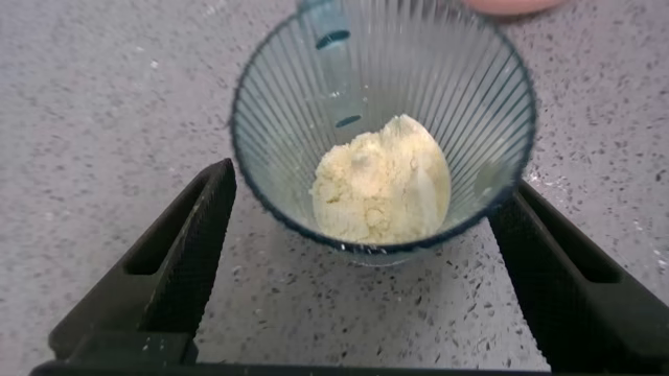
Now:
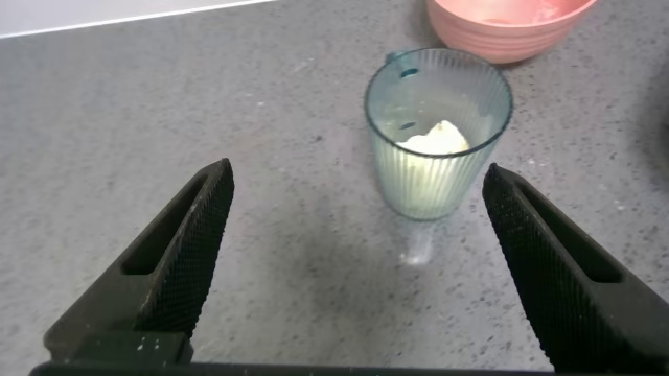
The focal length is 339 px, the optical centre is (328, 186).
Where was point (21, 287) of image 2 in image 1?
out of view
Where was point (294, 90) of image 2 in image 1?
[204, 45]
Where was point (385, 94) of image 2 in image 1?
[288, 78]
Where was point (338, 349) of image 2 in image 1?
out of view
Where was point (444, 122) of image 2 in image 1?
[403, 118]
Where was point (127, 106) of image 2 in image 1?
out of view
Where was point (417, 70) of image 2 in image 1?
[349, 34]
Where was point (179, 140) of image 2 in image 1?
[38, 117]
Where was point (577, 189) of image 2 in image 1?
[599, 227]
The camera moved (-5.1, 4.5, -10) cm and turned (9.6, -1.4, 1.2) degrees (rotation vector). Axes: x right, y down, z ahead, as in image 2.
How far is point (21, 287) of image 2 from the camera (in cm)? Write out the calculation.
In image 1: out of view, so can't triangulate
Estimated depth ≈ 30.4 cm
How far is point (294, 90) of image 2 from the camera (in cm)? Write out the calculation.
In image 1: (204, 45)
Lens distortion: small
With the camera's turn undone = (204, 45) rotated by (-9.6, 1.4, -1.2) degrees = (217, 111)
Disparity in x = 217 - 294 = -77 px
Pixels from centre = 217 - 328 = -111 px
Depth = (focal length · move right - pixels from centre · move ahead) / disparity = (339 · (-5.1) - (-111) · (-10)) / (-77) = (-1728.9 - 1110) / (-77) = -2838.9 / (-77) = 36.9 cm
